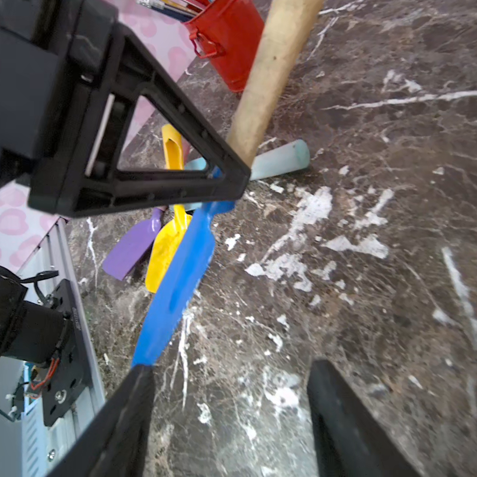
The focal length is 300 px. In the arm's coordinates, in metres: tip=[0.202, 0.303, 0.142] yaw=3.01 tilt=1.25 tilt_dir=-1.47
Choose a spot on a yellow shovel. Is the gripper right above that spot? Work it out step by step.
Yellow shovel: at (170, 236)
Where the gripper would land: (354, 432)
Error right in the picture ≈ -0.167 m
Error up in the picture ≈ 0.196 m
Picture right, in the arm's axes = (cos(yaw), sin(yaw)) = (cos(3.01), sin(3.01)) = (-0.991, 0.131)
Picture up, in the arm's axes = (-sin(yaw), cos(yaw)) = (-0.131, -0.991)
Move = error right · picture right + error up · picture up = -0.167 · (-0.991, 0.131) + 0.196 · (-0.131, -0.991) = (0.140, -0.216) m
Target = tip + move = (0.202, 0.303) + (0.140, -0.216) = (0.342, 0.087) m
Distance to move = √(0.140² + (-0.216)²) = 0.257 m
Lined up (within 0.02 m)? 0.257 ≥ 0.02, so no
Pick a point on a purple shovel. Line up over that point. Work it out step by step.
Purple shovel: at (132, 247)
Where the gripper would land: (354, 432)
Error right in the picture ≈ -0.225 m
Error up in the picture ≈ 0.197 m
Picture right, in the arm's axes = (cos(yaw), sin(yaw)) = (cos(3.01), sin(3.01)) = (-0.991, 0.131)
Picture up, in the arm's axes = (-sin(yaw), cos(yaw)) = (-0.131, -0.991)
Move = error right · picture right + error up · picture up = -0.225 · (-0.991, 0.131) + 0.197 · (-0.131, -0.991) = (0.197, -0.225) m
Target = tip + move = (0.202, 0.303) + (0.197, -0.225) = (0.399, 0.078) m
Distance to move = √(0.197² + (-0.225)²) = 0.299 m
Already lined up (within 0.02 m)? 0.299 ≥ 0.02, so no
